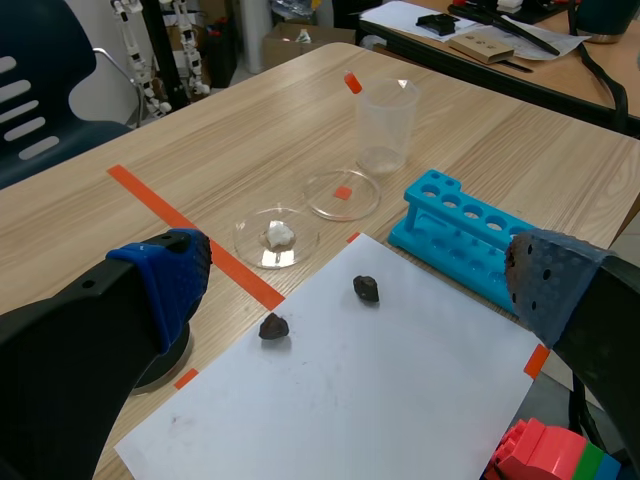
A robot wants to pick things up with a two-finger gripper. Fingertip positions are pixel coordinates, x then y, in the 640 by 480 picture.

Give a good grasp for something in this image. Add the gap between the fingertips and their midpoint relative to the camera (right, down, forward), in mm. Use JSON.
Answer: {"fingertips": [[256, 238], [302, 233]], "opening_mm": 51, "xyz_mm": [-47, -12, 426]}

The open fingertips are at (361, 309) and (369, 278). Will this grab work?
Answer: Yes

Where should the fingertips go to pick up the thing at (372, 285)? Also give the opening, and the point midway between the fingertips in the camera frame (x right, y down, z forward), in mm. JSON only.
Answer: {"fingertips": [[342, 277], [391, 308]], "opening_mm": 57, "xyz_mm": [41, 43, 373]}

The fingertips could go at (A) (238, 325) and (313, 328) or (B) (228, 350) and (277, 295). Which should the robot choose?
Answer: A

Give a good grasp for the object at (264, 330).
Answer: [[248, 338], [300, 327]]

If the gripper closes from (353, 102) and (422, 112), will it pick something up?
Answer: Yes

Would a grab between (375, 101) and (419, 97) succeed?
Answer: No

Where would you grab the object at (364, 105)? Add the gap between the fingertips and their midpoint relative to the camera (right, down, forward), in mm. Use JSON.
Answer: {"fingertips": [[352, 101], [426, 106]], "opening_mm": 88, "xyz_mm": [78, -170, 466]}

